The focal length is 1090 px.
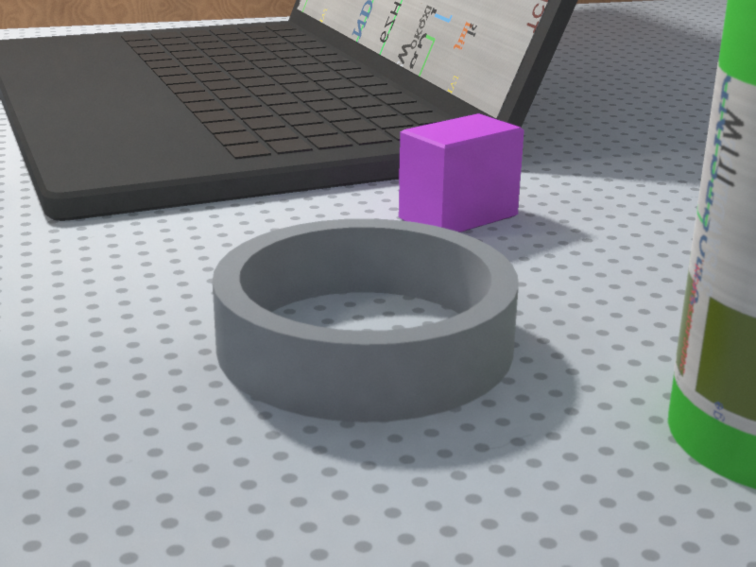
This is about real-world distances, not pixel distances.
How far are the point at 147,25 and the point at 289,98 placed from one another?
10.62 inches

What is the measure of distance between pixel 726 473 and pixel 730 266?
55 mm

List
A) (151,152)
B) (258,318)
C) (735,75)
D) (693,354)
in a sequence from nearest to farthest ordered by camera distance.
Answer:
(735,75)
(693,354)
(258,318)
(151,152)

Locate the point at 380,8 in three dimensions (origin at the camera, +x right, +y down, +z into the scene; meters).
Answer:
(0.001, -0.157, 0.626)

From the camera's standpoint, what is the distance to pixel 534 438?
0.957 feet

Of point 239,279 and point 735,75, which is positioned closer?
point 735,75

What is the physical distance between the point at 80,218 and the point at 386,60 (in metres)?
0.233

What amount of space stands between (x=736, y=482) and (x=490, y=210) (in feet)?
0.594

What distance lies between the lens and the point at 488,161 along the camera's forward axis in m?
0.420

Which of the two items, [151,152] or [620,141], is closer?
[151,152]

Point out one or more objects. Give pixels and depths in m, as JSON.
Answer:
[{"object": "laptop", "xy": [263, 98], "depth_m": 0.553}]

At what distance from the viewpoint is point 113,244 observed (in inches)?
16.15

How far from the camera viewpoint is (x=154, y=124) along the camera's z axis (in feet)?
1.682

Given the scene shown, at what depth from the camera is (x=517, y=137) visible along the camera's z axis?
0.426 metres

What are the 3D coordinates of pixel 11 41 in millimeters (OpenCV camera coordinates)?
(-226, -149, 672)

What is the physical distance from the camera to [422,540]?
0.825 ft

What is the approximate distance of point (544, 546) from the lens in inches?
9.84

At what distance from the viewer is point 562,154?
0.518 meters
